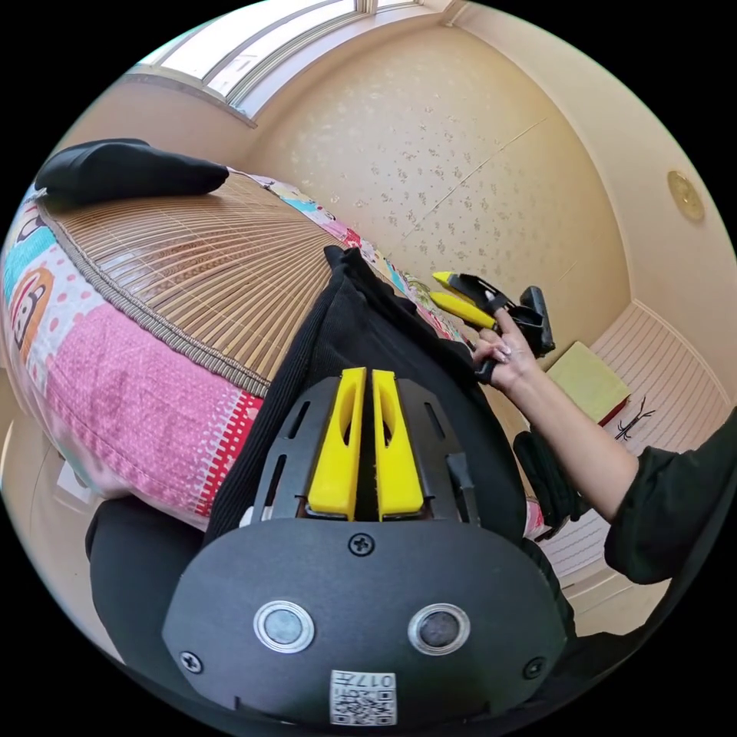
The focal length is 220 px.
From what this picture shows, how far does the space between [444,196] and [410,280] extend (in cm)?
75.6

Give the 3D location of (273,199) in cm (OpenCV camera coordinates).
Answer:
(-35.6, -63.0, 56.8)

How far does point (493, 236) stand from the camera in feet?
4.62

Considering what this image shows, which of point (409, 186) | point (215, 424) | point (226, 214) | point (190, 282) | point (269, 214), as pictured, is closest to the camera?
point (215, 424)

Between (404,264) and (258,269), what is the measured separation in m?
1.60

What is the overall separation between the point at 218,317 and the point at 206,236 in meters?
0.17

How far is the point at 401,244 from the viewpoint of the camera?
150.3cm

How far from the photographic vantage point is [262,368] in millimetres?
150

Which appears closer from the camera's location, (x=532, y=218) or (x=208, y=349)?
(x=208, y=349)

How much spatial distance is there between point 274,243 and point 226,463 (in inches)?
15.42

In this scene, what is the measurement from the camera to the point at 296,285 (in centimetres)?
28.4

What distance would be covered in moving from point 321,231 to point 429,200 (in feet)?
3.81

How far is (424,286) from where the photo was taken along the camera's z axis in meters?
1.51

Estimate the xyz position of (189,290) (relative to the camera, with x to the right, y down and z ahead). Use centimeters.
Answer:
(-15.8, -7.3, 13.6)

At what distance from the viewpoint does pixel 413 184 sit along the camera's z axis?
1214 millimetres

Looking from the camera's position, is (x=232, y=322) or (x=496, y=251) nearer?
(x=232, y=322)

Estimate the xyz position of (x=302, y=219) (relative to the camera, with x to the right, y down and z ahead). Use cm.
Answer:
(-25.7, -56.8, 64.4)

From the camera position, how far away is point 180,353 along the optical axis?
0.342ft

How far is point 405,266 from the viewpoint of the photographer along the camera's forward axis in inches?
63.15

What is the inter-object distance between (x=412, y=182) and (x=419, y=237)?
448 millimetres

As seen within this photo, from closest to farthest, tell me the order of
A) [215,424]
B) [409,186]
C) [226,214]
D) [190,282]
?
[215,424]
[190,282]
[226,214]
[409,186]

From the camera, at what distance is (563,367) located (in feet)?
6.44

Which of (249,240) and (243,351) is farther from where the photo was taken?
(249,240)
